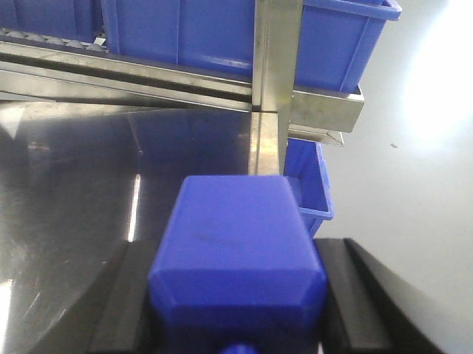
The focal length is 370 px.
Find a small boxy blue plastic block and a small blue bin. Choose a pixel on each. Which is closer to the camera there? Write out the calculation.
Small boxy blue plastic block: at (237, 276), depth ≈ 9.1 cm
Small blue bin: at (202, 33), depth ≈ 69.8 cm
Compare the depths: 9.1 < 69.8
Answer: small boxy blue plastic block
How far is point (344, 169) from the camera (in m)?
1.887
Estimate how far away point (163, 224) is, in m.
0.426
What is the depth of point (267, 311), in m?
0.087
